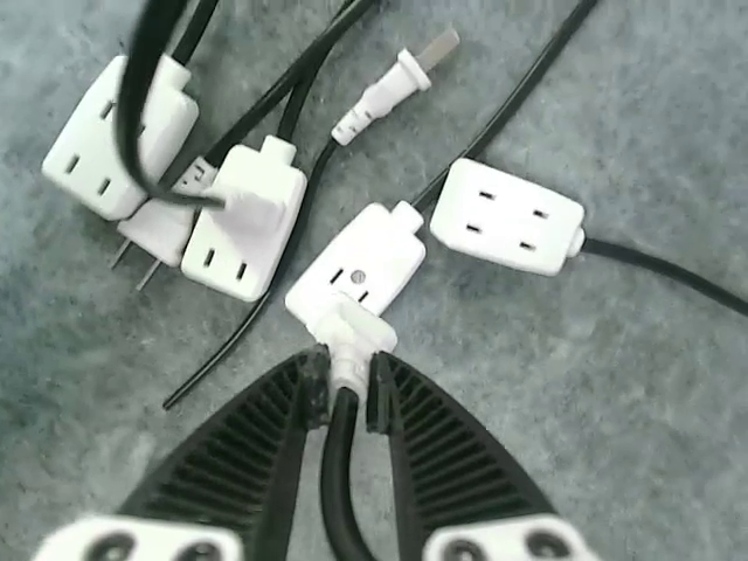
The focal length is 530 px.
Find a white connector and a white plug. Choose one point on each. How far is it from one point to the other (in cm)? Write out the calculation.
White connector: pixel (406, 78), depth ≈ 17.7 cm
White plug: pixel (497, 216), depth ≈ 18.3 cm
Difference across the image ≈ 5.5 cm
Depth difference = 18.3 - 17.7 = 0.6 cm
Total distance = √(difference across the image² + depth difference²) = √(5.5² + 0.6²) = 5.5 cm
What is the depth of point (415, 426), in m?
0.109
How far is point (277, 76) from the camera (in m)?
0.192
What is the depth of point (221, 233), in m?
0.181
